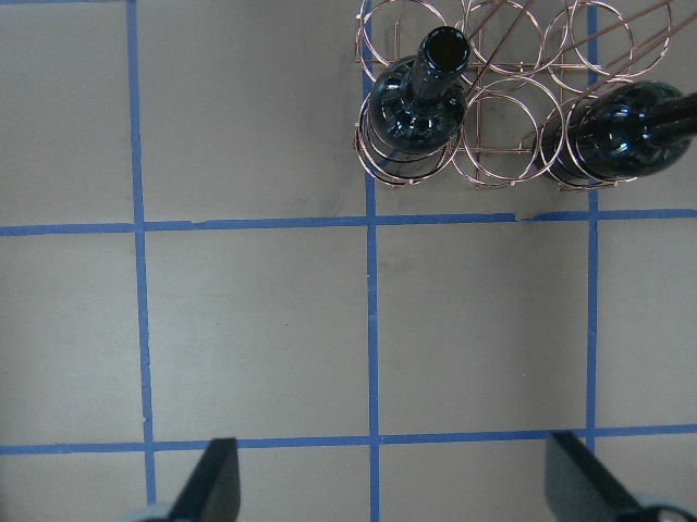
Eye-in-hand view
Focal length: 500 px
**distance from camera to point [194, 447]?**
54.6 centimetres.

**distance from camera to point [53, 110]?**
52.0 centimetres.

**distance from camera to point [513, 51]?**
52.4 centimetres.

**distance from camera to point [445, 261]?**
53.7 centimetres.

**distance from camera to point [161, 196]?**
52.8 centimetres.

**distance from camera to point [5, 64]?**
51.6 centimetres.

